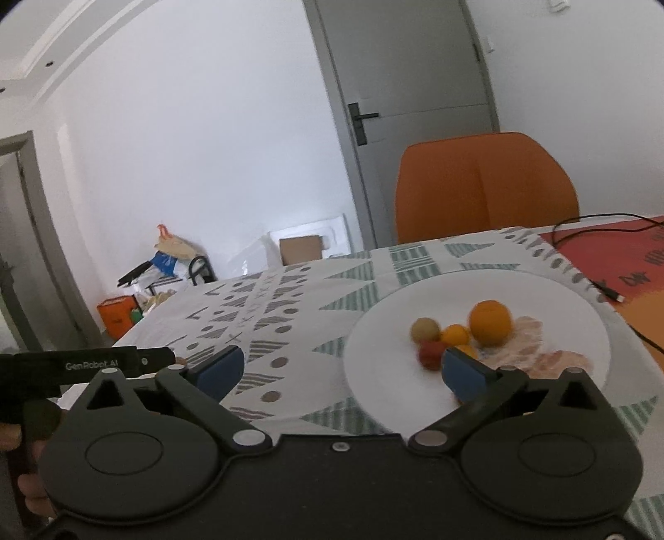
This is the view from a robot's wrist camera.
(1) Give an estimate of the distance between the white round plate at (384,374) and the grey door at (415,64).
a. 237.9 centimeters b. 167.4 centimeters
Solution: b. 167.4 centimeters
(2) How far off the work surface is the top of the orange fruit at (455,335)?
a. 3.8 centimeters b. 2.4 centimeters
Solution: b. 2.4 centimeters
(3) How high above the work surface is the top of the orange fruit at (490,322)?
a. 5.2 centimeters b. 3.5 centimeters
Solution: b. 3.5 centimeters
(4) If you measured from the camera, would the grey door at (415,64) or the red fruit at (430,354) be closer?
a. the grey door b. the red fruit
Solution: b. the red fruit
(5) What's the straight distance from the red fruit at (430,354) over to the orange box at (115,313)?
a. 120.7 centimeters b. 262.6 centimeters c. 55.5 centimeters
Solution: b. 262.6 centimeters
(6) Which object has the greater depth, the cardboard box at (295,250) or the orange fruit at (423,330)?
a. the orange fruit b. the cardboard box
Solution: b. the cardboard box
